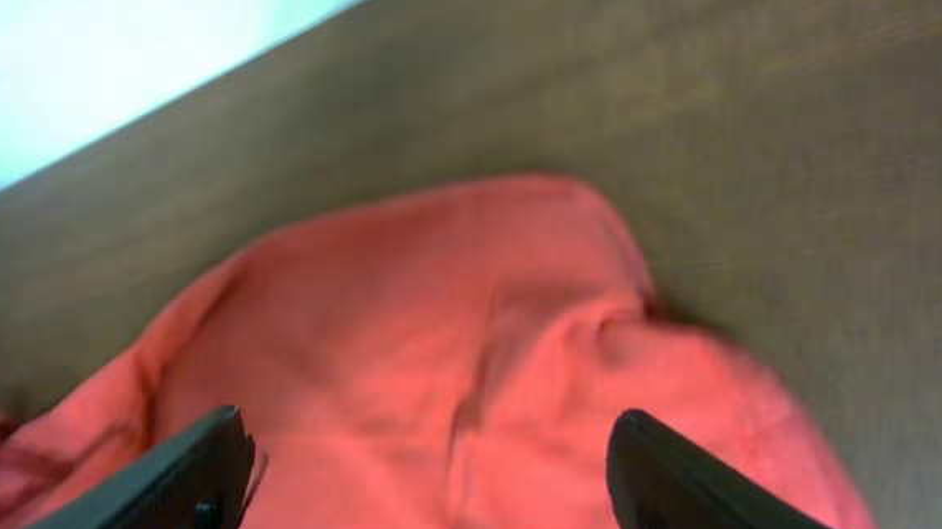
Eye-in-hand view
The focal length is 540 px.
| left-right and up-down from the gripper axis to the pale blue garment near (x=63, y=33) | left: 250 mm and up: 49 mm |
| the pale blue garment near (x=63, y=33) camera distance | 360 mm |
